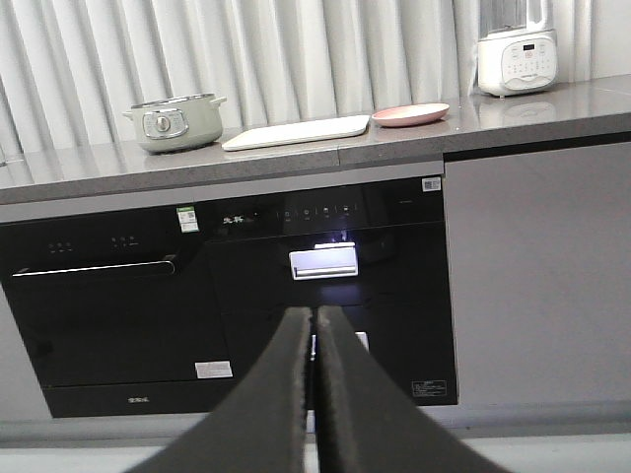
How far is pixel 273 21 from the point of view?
1637mm

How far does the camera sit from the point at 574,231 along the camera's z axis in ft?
3.59

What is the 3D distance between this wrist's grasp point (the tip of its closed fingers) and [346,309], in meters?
1.14

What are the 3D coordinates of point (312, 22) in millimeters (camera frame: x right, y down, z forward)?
(-7, -649, 1593)

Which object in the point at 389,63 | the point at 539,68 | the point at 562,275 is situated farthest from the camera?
the point at 389,63

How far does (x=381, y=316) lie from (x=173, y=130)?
783 mm

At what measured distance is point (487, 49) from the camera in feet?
4.67

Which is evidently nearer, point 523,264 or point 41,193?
point 523,264

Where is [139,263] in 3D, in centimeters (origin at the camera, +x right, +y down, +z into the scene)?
(-44.2, 10.7, 124.1)

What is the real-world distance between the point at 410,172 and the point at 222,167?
1.414 feet

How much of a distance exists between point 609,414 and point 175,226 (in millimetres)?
1196

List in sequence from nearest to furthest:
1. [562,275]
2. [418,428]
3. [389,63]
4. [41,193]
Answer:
[418,428]
[562,275]
[41,193]
[389,63]

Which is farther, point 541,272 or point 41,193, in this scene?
point 41,193

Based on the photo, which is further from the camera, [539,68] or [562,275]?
[539,68]

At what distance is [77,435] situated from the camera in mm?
1523

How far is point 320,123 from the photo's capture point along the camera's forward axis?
4.715 ft

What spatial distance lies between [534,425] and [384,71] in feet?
3.77

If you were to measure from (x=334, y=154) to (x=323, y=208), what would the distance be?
138 mm

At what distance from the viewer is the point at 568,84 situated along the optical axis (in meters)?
1.51

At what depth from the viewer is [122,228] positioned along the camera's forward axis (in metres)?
1.22

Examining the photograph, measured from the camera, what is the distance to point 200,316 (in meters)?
1.29

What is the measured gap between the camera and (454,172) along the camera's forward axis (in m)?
1.08

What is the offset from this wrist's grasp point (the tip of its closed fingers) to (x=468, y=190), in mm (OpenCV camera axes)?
(344, -99, 971)

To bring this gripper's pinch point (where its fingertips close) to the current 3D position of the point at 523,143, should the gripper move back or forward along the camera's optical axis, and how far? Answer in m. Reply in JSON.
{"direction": "forward", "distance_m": 0.913}

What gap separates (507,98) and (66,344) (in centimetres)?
143.9

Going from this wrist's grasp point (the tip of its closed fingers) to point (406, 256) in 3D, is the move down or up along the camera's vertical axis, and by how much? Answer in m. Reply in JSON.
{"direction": "down", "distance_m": 0.055}

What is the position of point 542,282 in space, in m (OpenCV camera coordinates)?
(0.532, 0.142, 1.146)
